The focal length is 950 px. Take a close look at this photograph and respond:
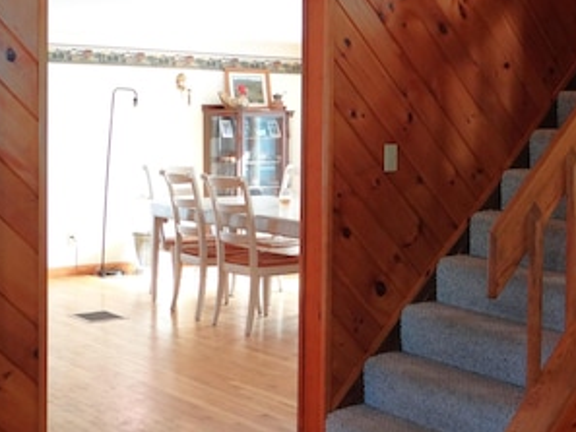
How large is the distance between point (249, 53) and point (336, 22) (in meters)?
6.32

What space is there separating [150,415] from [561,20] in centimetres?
263

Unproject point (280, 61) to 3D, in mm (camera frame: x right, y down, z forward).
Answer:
(-82, -1667, 10175)

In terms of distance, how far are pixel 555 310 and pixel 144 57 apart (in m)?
6.19

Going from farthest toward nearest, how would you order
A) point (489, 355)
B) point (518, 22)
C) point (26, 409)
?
point (518, 22) → point (489, 355) → point (26, 409)

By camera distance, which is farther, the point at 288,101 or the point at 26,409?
the point at 288,101

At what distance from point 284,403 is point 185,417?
47 centimetres

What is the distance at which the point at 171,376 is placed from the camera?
4.96 metres

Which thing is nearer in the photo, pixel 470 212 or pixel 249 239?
pixel 470 212

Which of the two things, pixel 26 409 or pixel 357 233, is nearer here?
pixel 26 409

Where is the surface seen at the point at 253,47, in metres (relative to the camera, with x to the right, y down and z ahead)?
(-0.36, -1.77, 9.94)

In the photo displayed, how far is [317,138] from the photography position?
12.1ft

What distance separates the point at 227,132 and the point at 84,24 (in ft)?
5.73

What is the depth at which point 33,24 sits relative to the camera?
2.93 meters

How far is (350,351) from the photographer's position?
3.82 meters

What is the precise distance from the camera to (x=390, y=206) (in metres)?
3.88

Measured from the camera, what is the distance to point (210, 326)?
20.3 feet

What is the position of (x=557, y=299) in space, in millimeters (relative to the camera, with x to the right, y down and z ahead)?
(1018, 315, 3567)

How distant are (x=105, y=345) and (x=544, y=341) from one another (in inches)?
117

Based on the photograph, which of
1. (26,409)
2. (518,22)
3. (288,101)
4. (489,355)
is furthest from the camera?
(288,101)

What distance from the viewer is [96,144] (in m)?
8.71

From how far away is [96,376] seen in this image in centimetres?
499

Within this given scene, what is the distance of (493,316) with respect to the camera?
3.80m
